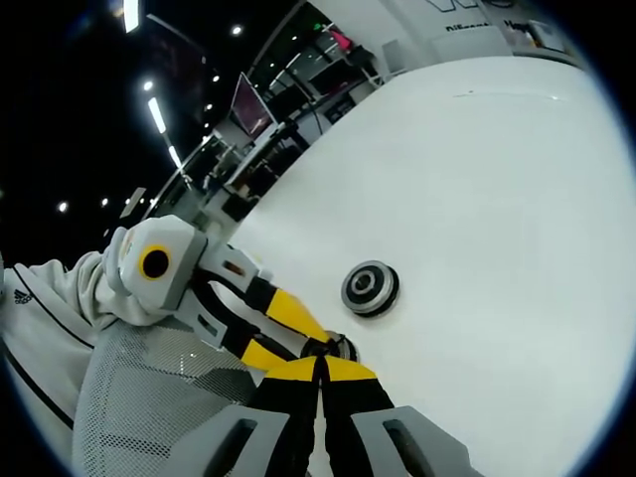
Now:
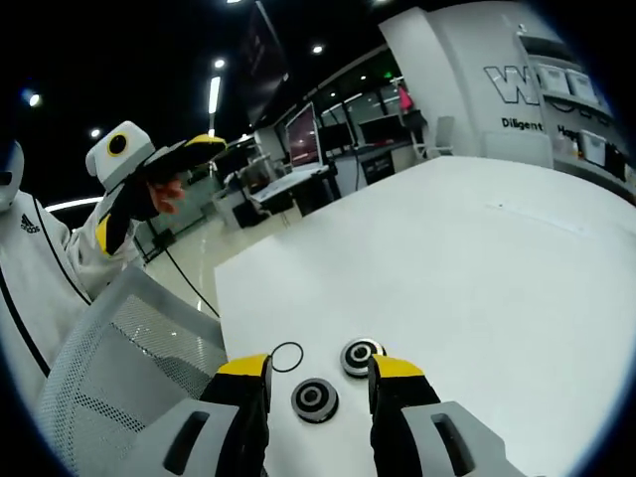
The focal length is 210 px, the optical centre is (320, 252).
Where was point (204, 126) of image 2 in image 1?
[162, 147]
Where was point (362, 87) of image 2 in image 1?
[296, 47]
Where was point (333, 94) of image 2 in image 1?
[272, 65]
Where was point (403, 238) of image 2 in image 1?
[379, 153]
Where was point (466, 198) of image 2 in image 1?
[432, 98]
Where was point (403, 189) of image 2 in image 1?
[367, 114]
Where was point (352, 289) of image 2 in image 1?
[339, 221]
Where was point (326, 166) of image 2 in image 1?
[282, 123]
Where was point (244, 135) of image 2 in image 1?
[205, 137]
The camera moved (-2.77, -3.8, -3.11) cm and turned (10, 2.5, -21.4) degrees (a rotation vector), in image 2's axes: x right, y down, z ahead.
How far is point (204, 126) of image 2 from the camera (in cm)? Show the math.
In image 1: (162, 147)
Lens distortion: too large to triangulate
Depth ≈ 333.0 cm
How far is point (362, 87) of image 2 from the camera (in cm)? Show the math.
In image 1: (296, 47)
Lens distortion: too large to triangulate
Depth ≈ 296.8 cm
